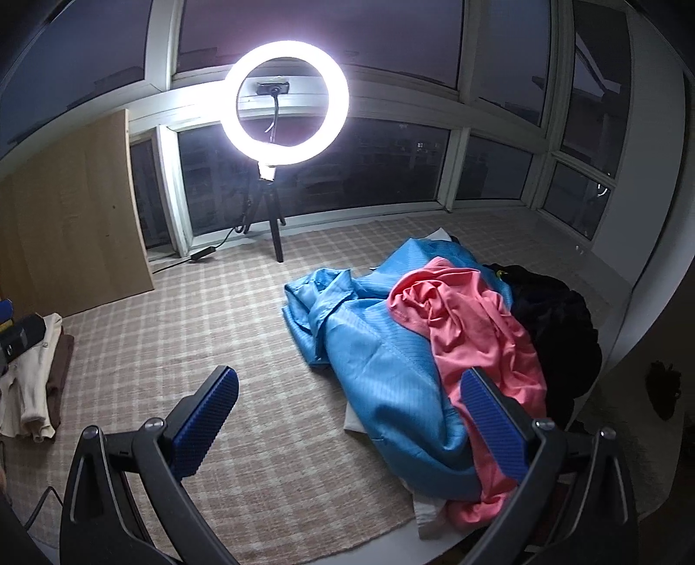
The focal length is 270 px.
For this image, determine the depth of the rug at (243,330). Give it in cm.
44.0 cm
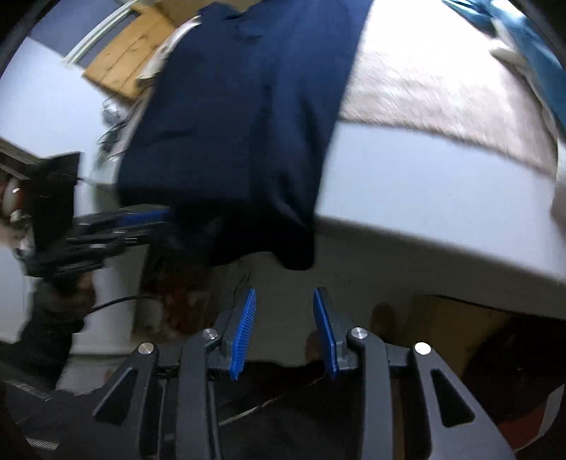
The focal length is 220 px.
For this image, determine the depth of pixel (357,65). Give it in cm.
15.3 cm
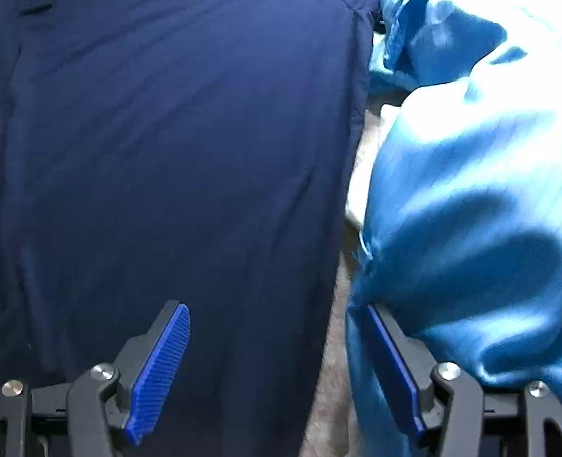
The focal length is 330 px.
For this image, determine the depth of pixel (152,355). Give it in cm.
8.3 cm
